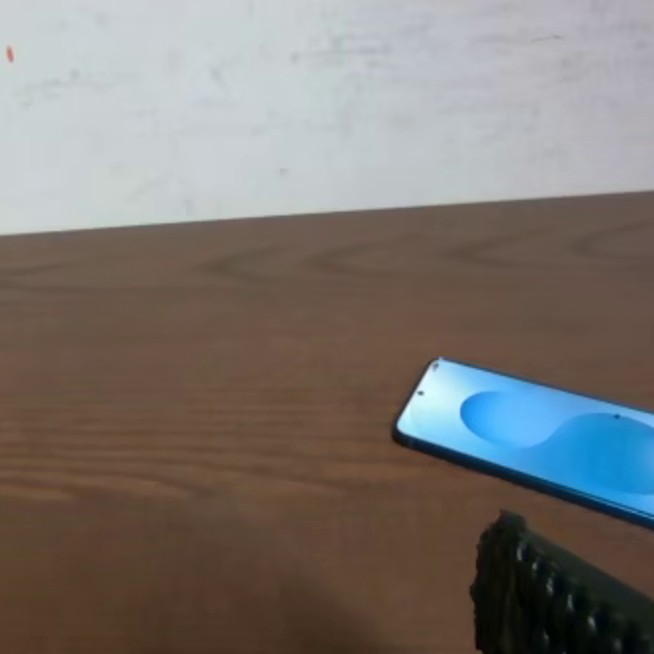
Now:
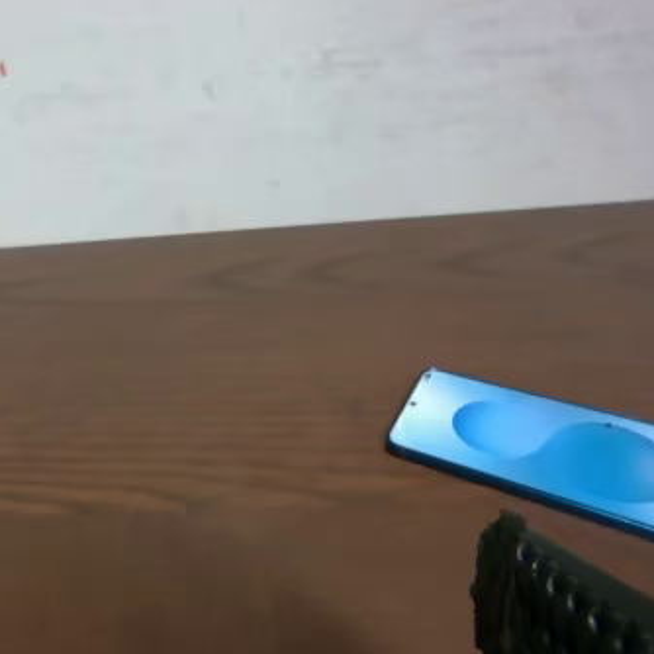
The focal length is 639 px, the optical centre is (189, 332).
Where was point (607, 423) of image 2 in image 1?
[616, 414]
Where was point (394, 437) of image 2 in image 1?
[401, 427]
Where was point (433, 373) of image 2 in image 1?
[441, 362]
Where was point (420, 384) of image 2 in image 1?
[427, 374]
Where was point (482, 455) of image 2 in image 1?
[490, 445]
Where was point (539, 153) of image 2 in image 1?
[549, 143]
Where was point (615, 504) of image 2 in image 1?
[623, 495]
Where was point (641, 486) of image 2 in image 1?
[649, 477]
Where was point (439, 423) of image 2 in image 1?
[447, 413]
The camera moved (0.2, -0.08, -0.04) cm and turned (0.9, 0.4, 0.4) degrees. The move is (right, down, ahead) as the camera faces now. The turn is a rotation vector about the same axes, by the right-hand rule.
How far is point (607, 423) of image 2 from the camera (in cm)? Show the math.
Match in image 1: (616, 414)
Lens distortion: small
With the camera's turn undone = (616, 414) rotated by (-0.9, -0.4, -0.4) degrees = (611, 421)
Parallax in x = 611 - 607 = 4 px, too small to triangulate
Depth: about 32.6 cm
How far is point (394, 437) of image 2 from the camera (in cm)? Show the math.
Match in image 1: (401, 427)
Lens distortion: small
With the camera's turn undone = (401, 427) rotated by (-0.9, -0.4, -0.4) degrees = (397, 436)
Parallax in x = 397 - 394 = 3 px, too small to triangulate
Depth: about 33.7 cm
